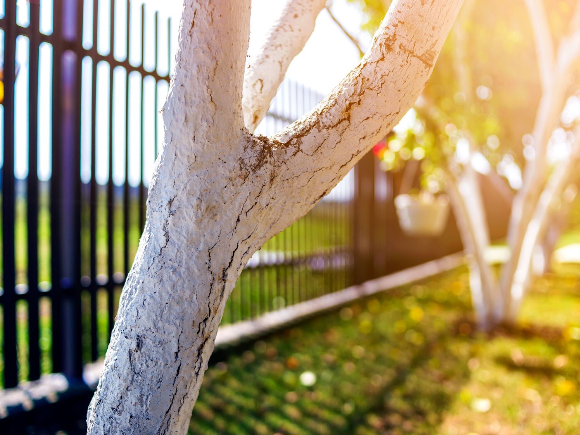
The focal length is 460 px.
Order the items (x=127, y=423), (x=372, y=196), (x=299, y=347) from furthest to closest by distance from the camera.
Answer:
(x=372, y=196)
(x=299, y=347)
(x=127, y=423)

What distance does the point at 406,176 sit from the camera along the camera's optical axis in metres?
6.94

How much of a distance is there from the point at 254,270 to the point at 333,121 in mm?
3097

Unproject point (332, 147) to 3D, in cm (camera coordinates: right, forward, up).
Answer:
(11, 114, 17)

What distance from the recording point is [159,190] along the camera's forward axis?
109 cm

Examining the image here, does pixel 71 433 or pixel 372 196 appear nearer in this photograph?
pixel 71 433

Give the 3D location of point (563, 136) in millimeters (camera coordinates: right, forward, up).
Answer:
(3755, 6264, 1113)

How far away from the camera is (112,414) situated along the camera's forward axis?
1.09 meters

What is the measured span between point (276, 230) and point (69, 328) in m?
2.08

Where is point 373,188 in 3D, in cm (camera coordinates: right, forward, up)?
(113, 623, 39)

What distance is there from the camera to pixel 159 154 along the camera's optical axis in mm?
1124

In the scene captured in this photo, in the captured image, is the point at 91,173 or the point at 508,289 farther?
the point at 508,289

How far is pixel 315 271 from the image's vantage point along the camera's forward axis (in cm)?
504

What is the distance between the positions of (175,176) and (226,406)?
215 cm

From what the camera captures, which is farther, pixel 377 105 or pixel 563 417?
pixel 563 417

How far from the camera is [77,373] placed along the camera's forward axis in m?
2.75

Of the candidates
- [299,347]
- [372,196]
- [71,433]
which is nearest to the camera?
[71,433]

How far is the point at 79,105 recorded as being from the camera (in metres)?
2.68

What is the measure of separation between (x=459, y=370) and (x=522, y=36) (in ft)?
14.8

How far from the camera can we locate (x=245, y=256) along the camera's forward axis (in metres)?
1.17

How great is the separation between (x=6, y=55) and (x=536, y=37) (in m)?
4.25

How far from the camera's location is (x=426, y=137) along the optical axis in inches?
167

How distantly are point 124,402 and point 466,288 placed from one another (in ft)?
22.9
